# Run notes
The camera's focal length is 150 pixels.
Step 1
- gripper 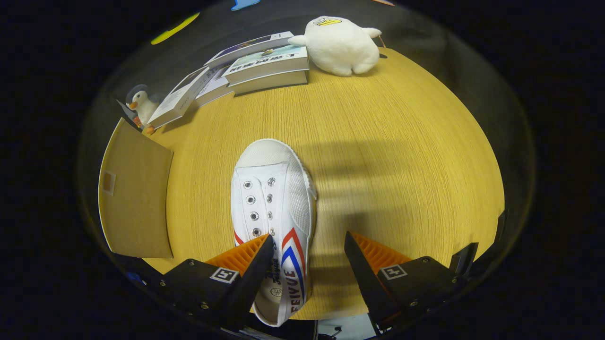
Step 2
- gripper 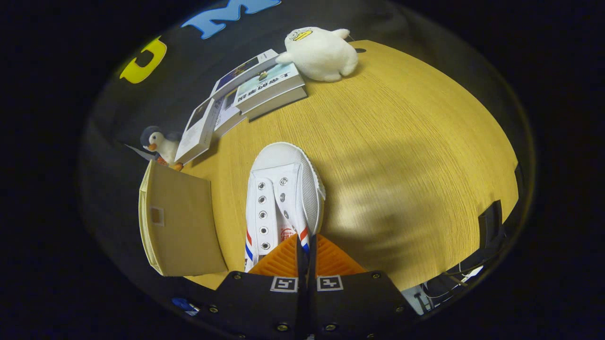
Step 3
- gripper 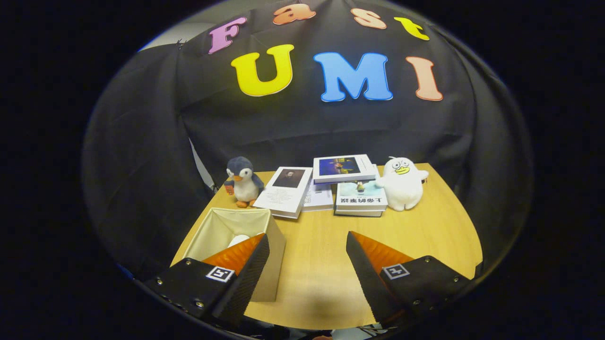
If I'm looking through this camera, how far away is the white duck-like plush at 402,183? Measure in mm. 445 mm
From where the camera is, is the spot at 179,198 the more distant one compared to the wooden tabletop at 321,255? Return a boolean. true
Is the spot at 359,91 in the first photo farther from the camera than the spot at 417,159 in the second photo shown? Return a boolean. true
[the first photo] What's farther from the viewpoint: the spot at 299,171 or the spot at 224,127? the spot at 224,127
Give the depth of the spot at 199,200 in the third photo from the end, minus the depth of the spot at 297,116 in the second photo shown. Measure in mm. -84 mm
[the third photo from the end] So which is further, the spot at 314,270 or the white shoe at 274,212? the spot at 314,270
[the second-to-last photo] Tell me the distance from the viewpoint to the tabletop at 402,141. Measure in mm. 203 mm
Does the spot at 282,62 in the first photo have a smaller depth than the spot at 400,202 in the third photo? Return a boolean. true
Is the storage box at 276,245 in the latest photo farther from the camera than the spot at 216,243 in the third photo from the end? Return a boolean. true
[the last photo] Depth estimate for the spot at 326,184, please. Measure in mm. 638 mm
